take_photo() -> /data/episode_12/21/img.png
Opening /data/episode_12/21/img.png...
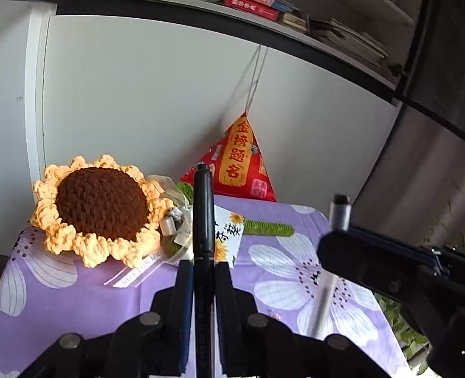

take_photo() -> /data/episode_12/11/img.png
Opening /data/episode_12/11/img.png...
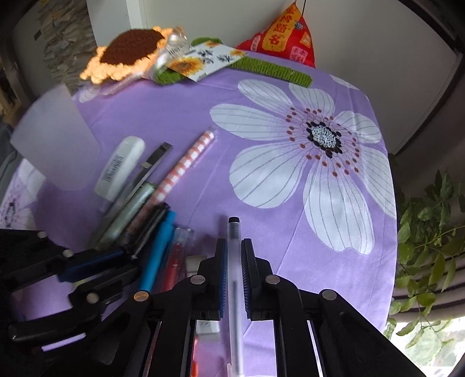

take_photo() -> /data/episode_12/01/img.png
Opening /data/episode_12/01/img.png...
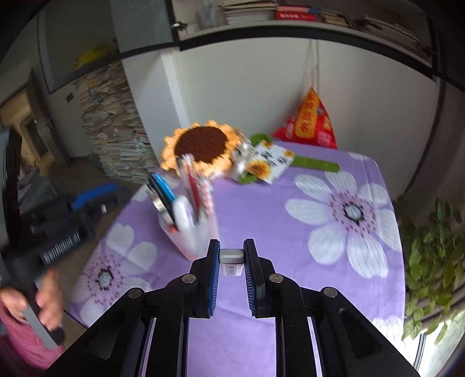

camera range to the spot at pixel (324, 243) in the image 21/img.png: 105 mm
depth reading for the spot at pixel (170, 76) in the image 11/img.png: 209 mm
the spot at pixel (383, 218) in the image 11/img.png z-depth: 145 mm
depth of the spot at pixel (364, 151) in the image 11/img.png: 187 mm
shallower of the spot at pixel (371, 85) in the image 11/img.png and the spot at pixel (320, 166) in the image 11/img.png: the spot at pixel (320, 166) in the image 11/img.png
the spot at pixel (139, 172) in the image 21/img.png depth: 406 mm
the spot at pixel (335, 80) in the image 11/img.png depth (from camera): 271 mm
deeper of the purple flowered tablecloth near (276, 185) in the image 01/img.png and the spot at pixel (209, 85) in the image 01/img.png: the spot at pixel (209, 85) in the image 01/img.png
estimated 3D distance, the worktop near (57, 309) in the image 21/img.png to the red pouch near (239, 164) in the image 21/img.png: 445 mm
